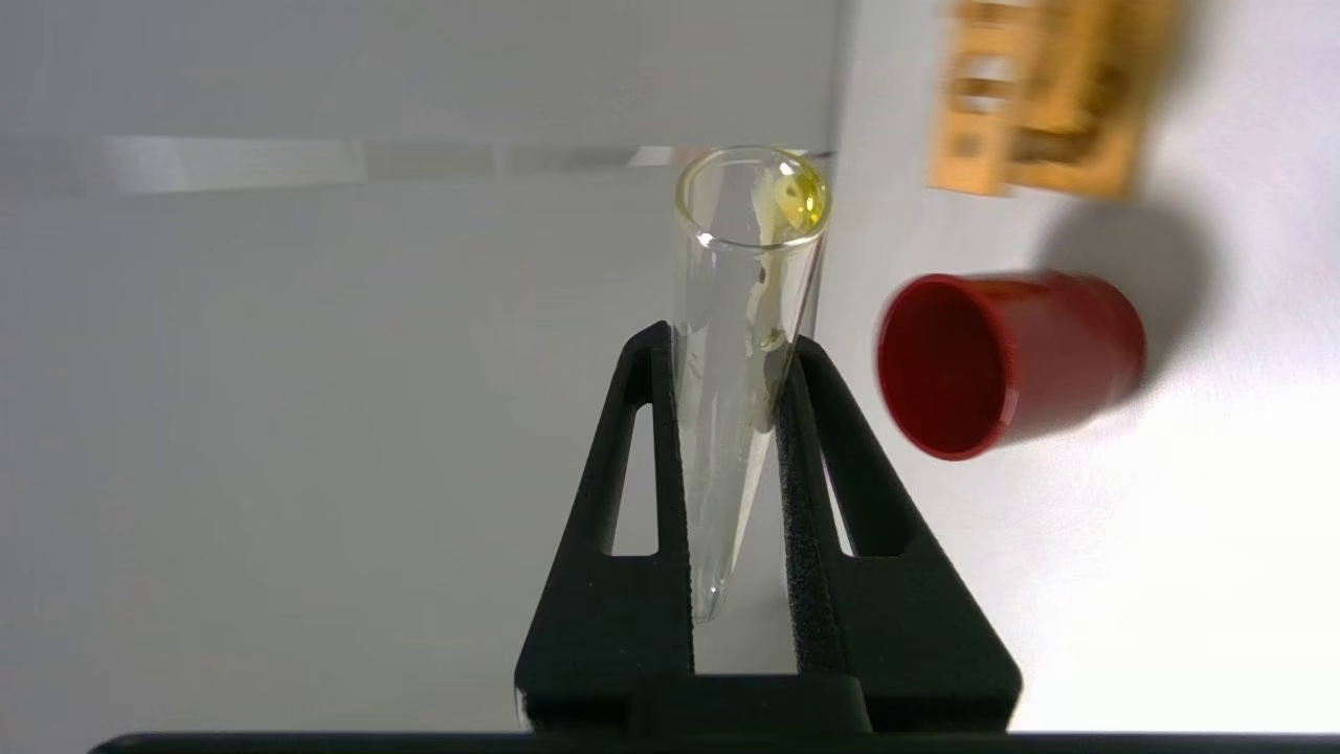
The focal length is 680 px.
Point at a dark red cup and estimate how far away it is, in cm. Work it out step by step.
Position in the image: (1007, 349)
Edges: (1008, 275), (1013, 441)
Apparent span = sqrt((1013 - 1008)^2 + (441 - 275)^2) = 166 px
Physical span: about 6.9 cm
Depth = focal length * physical span / apparent span = 680 * 6.9 / 166 = 28.3 cm
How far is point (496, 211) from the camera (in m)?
0.417
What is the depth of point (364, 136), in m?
0.375
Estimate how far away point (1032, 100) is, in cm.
31.2
